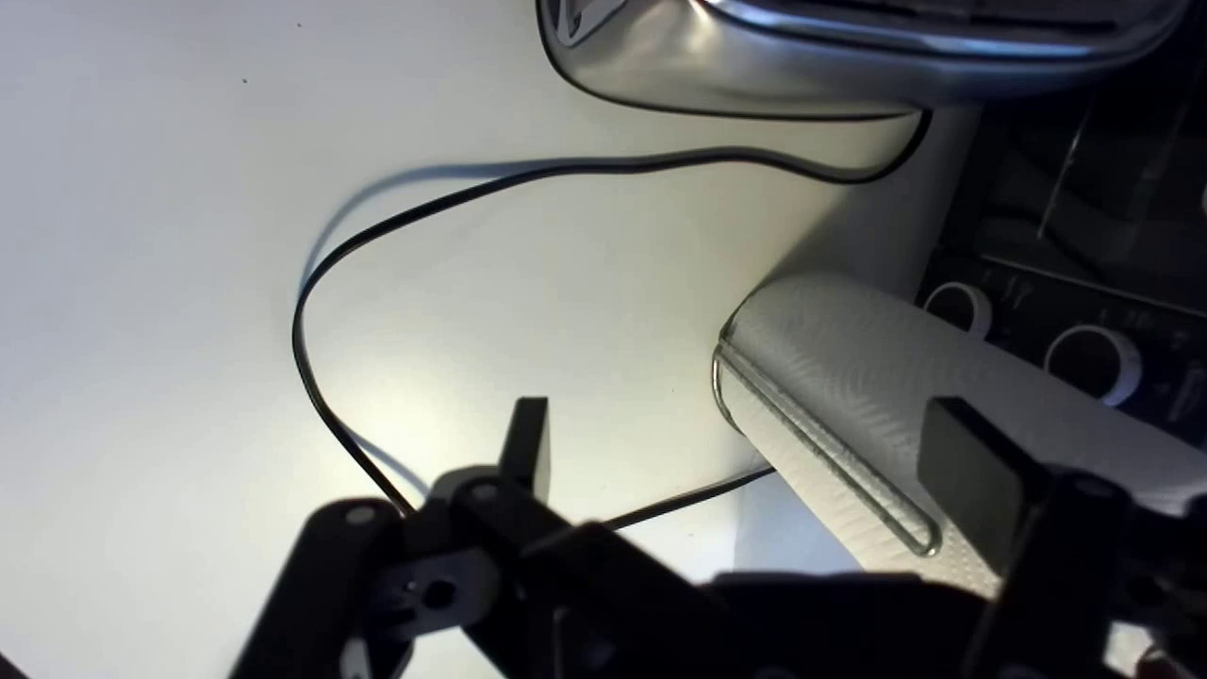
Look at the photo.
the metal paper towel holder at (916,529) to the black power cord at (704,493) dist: 9.7 inches.
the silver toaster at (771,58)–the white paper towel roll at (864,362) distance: 6.2 inches.
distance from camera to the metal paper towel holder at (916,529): 10.3 inches.
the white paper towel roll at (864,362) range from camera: 13.2 inches.
